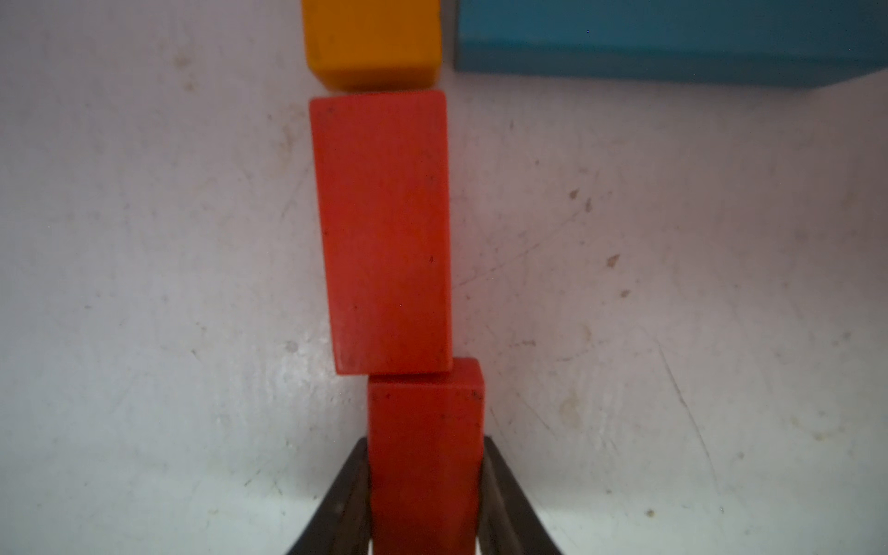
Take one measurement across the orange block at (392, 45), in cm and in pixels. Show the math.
Physical size ≈ 2.8 cm
Edges: (305, 45), (441, 45)
Size in the image = 441 - 305 = 136 px
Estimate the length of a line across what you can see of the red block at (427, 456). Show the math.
Physical size ≈ 2.8 cm
Edges: (369, 456), (482, 456)
Size in the image = 482 - 369 = 113 px
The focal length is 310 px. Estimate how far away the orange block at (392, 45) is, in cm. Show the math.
Distance = focal length · physical size / size in the image = 310 · 2.8 / 136 = 6.4 cm
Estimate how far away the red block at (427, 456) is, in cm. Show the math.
Distance = focal length · physical size / size in the image = 310 · 2.8 / 113 = 7.7 cm
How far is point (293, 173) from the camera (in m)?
0.082
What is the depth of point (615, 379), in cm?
9.3
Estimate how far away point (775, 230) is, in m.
0.084
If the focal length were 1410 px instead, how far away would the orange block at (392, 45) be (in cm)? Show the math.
Distance = focal length · physical size / size in the image = 1410 · 2.8 / 136 = 29.0 cm
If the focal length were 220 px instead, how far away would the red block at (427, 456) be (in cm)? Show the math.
Distance = focal length · physical size / size in the image = 220 · 2.8 / 113 = 5.5 cm
